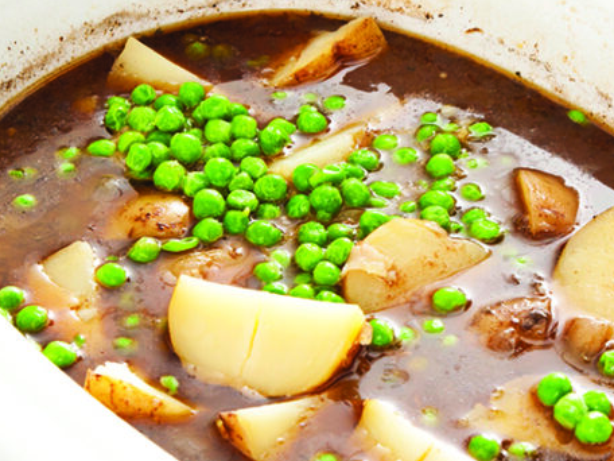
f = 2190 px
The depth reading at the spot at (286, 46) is 71.8 centimetres.
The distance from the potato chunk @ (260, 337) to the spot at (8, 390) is 9.6 centimetres.
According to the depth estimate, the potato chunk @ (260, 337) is 58.2 centimetres from the camera.
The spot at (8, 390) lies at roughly 50.2 centimetres from the camera.
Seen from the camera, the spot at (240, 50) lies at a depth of 71.6 centimetres.
